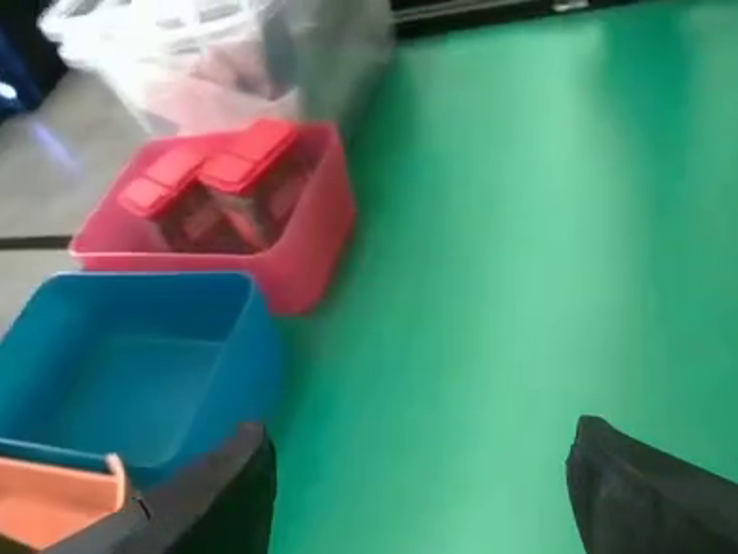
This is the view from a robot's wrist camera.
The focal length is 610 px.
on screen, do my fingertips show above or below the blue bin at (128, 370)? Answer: The fingertips appear below the blue bin at (128, 370) in the picture.
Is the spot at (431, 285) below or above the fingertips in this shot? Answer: In the shot, the spot at (431, 285) is above the fingertips.
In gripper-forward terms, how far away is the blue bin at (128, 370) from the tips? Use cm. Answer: 32.3cm ahead.
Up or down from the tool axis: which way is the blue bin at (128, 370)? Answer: Shift down.
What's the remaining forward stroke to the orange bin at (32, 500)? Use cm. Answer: Close to 23.8cm.
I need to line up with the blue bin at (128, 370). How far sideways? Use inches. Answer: About 7.3in left.
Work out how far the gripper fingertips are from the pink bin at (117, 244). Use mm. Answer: roughly 415mm
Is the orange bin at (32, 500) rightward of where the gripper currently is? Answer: no
